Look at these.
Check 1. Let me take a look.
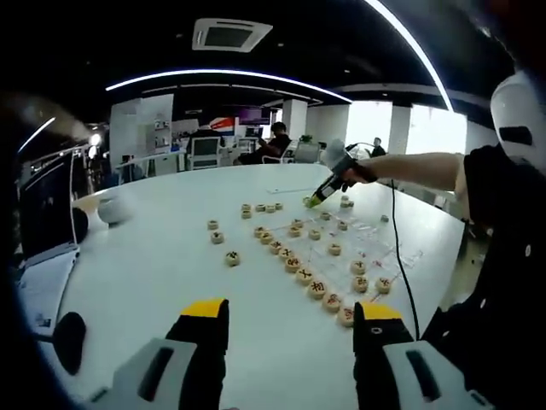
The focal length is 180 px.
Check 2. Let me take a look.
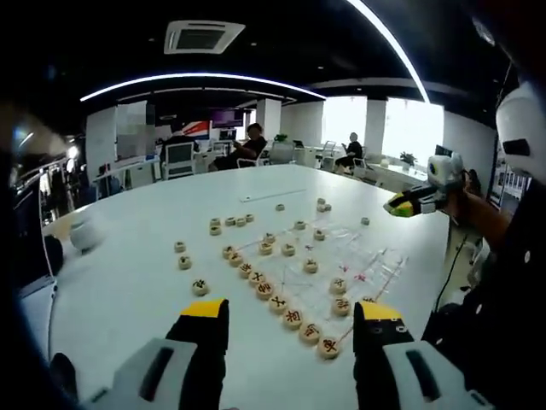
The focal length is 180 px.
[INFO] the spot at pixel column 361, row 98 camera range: 375 centimeters
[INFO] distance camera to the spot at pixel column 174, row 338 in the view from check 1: 5 centimeters
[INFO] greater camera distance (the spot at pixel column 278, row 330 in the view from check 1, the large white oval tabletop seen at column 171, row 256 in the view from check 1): the large white oval tabletop seen at column 171, row 256 in the view from check 1
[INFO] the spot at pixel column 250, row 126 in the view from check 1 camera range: 304 centimeters
